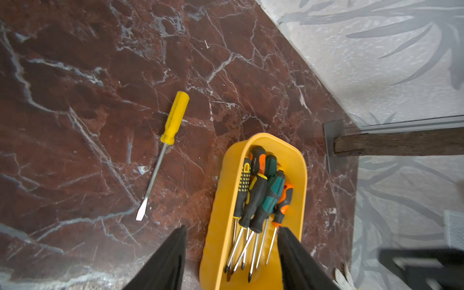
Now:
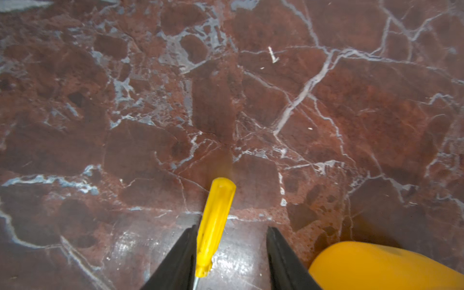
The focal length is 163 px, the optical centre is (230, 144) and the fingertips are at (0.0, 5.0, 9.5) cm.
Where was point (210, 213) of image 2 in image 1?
[176, 105]
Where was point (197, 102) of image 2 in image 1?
[168, 53]
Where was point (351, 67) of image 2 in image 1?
[240, 62]
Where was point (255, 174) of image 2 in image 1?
[197, 100]
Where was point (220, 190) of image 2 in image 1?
[182, 95]
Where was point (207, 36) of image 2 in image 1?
[175, 24]
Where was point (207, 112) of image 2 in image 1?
[173, 60]
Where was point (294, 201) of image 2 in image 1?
[217, 119]
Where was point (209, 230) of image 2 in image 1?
[175, 114]
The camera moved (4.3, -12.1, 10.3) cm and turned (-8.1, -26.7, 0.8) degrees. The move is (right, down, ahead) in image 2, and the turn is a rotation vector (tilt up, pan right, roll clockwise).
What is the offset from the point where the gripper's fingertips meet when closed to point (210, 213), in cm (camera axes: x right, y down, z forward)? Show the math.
Same point in image 1: (176, 105)
Lens distortion: small
Corrected for the turn = (176, 105) rotated by (8.1, 26.7, -0.8) degrees = (253, 82)
Disparity in y = 82 - 213 = -131 px
Pixels from centre = 82 - 144 = -62 px
Depth = (focal length × move down - pixels from centre × move ahead) / disparity = (163 × (-12.1) - (-62) × 10.3) / (-131) = (-1972.3 - (-638.6)) / (-131) = -1333.7 / (-131) = 10.2 cm
Right of the camera ≈ -1.3 cm
Down from the camera ≈ 4.0 cm
Offset = (right, down, depth) - fingertips = (-1.3, 4.0, 10.2) - (0.0, 5.0, 9.5) = (-1.3, -1.0, 0.7) cm
Between the fingers? maybe
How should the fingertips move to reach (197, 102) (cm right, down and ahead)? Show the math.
Same point in image 1: (168, 53)
Lens distortion: small, but non-square pixels can throw off triangulation
Estimated depth ≈ 12.1 cm
Right of the camera ≈ -2.4 cm
Down from the camera ≈ -2.9 cm
Offset = (right, down, depth) - fingertips = (-2.4, -2.9, 12.1) - (0.0, 5.0, 9.5) = (-2.4, -7.9, 2.6) cm
Between the fingers? no
